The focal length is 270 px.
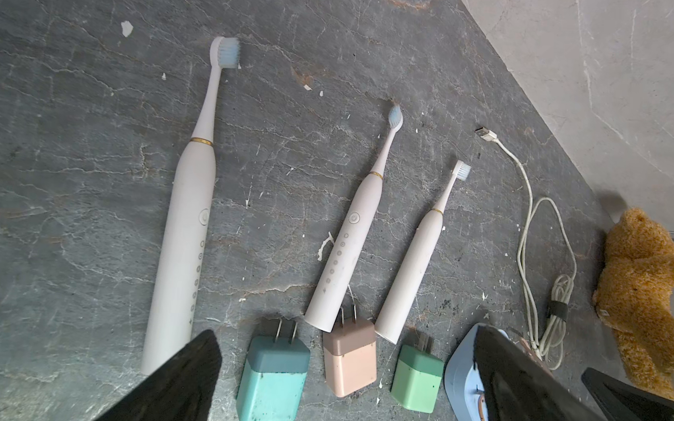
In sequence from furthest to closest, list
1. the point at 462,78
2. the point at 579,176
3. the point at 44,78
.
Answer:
the point at 579,176 → the point at 462,78 → the point at 44,78

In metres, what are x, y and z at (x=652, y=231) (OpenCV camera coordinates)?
(0.602, 0.038, 0.480)

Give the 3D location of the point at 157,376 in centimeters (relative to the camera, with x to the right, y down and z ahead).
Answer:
(-4.7, 4.1, 7.4)

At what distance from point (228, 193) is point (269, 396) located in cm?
13.9

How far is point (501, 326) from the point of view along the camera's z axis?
36.1 cm

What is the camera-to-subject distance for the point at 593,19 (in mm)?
327

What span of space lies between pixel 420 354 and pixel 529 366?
0.683 ft

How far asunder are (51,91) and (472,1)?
47.3 centimetres

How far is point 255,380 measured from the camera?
190 millimetres

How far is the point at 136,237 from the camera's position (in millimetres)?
181

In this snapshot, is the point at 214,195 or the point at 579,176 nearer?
the point at 214,195

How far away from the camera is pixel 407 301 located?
257 millimetres

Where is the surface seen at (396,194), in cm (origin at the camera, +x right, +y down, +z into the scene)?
(6.6, -1.6, 28.7)

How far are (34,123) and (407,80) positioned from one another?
312 mm

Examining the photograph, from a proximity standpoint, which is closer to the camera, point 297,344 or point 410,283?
point 297,344

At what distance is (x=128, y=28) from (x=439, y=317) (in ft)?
1.214

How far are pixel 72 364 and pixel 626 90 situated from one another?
0.685 metres

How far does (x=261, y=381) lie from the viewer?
0.191m

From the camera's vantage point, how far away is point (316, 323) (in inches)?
8.55

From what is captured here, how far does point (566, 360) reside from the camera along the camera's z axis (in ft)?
1.458

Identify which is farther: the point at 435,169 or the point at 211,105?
the point at 435,169

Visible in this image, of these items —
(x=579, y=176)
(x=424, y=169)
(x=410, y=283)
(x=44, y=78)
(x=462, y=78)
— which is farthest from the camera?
(x=579, y=176)

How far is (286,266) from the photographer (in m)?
0.227
